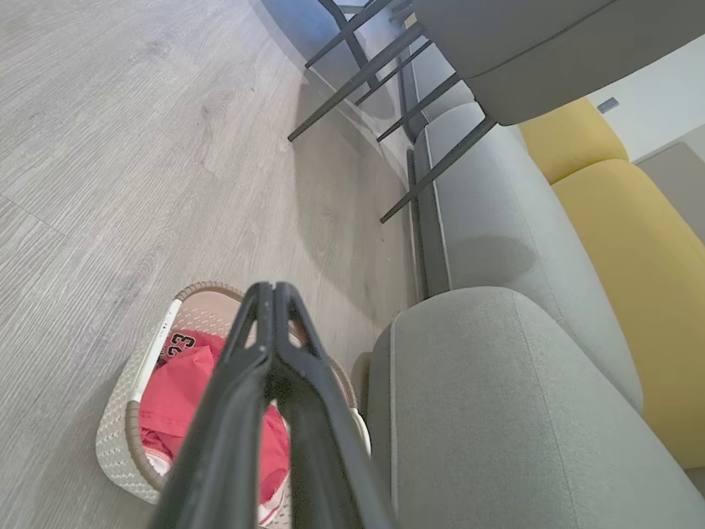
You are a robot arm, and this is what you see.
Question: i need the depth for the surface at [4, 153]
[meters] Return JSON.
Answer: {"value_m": 0.468}

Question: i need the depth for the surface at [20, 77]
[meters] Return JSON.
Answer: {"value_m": 0.529}

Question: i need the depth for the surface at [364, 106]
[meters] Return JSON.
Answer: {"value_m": 1.626}

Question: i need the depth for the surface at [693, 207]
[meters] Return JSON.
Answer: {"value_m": 2.056}

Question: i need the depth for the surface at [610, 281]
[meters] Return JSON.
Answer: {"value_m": 1.639}

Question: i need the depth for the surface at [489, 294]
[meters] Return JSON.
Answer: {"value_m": 0.751}

